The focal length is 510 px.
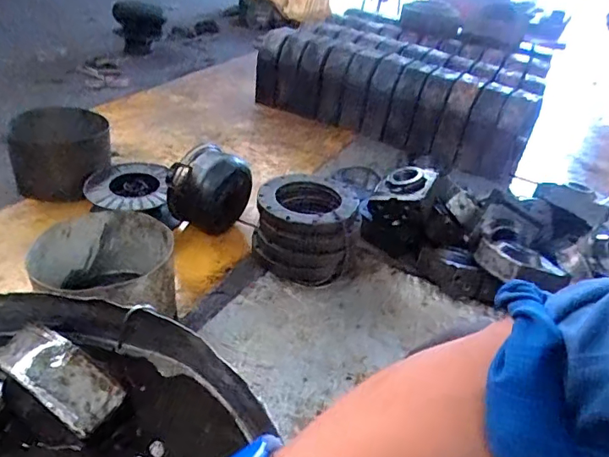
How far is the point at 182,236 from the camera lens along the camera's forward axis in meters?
1.476

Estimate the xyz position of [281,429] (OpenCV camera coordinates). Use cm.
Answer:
(-4.4, 38.2, 96.3)

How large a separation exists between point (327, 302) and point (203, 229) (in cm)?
44.3

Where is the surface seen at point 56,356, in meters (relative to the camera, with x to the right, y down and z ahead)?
(-0.260, 0.134, 0.530)

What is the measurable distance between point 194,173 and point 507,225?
36.02 inches

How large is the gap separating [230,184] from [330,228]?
1.061ft

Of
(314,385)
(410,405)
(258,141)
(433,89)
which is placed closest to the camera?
(410,405)

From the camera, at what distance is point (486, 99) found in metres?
2.601

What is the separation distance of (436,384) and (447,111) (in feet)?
7.801

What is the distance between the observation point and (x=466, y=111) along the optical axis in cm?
255.9

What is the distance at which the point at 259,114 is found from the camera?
2348mm

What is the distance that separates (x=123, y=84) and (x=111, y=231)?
1.441 meters

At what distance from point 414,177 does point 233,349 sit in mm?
793

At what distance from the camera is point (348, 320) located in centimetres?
124.8

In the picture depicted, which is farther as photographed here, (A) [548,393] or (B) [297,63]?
(B) [297,63]

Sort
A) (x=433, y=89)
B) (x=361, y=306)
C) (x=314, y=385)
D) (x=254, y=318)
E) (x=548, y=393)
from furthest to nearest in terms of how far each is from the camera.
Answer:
(x=433, y=89) > (x=361, y=306) > (x=254, y=318) > (x=314, y=385) > (x=548, y=393)

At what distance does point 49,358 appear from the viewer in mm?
531

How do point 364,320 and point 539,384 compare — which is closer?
point 539,384

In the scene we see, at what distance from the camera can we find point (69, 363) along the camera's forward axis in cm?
52.6

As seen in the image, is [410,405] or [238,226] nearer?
[410,405]

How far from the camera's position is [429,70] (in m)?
2.590

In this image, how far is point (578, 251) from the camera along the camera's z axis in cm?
138.2

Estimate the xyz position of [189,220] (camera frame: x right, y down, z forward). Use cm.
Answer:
(-33.4, -2.3, 146.6)
